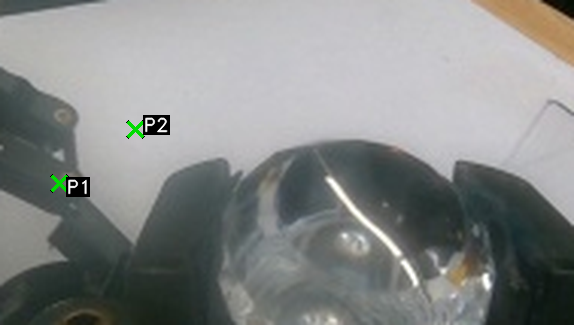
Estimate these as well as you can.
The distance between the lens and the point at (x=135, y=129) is 375 millimetres.
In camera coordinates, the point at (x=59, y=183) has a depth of 203 millimetres.
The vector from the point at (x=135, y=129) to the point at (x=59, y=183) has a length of 175 millimetres.
